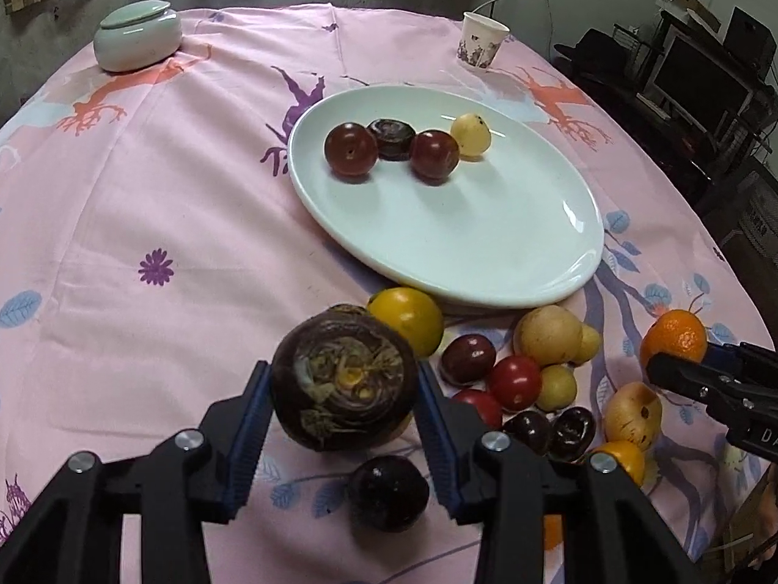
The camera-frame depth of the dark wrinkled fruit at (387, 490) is 135 mm.
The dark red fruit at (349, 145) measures 38 mm across.
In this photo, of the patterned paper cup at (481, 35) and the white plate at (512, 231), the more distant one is the patterned paper cup.
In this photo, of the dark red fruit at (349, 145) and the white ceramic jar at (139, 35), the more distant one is the white ceramic jar.
